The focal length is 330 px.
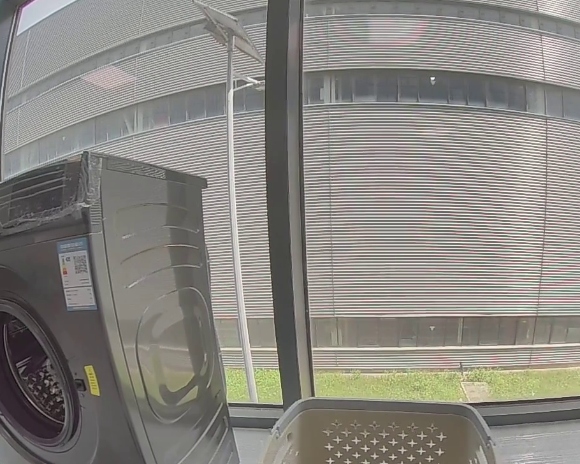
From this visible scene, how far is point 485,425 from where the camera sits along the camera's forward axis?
438mm

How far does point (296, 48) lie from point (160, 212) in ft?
2.198

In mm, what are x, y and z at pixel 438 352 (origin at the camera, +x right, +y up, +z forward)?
(500, -396, 993)

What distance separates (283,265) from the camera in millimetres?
956

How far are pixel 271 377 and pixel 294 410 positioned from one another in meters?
0.549

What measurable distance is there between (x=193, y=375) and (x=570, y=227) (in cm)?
123.3

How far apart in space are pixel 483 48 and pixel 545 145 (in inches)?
14.84

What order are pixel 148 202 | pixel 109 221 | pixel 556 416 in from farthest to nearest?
pixel 556 416 > pixel 148 202 > pixel 109 221

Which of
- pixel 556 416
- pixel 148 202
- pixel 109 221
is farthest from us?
pixel 556 416

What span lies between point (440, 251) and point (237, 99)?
2.721 ft

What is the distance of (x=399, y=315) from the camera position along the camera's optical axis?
1020 millimetres

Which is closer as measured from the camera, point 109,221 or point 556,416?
point 109,221

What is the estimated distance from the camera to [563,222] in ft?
2.916

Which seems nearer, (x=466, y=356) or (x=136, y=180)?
(x=136, y=180)

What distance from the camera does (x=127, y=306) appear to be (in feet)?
1.793

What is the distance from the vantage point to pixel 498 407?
921 mm

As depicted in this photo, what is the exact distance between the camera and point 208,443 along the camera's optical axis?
71.7 cm

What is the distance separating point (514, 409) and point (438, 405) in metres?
0.683

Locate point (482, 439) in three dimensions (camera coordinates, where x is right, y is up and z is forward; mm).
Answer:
(322, -345, 424)

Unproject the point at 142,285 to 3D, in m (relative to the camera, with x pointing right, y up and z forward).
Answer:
(-0.271, -0.086, 0.596)

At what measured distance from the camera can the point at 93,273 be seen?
492 millimetres

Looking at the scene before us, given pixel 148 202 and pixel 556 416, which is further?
pixel 556 416

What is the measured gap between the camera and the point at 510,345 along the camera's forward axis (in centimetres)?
93.4
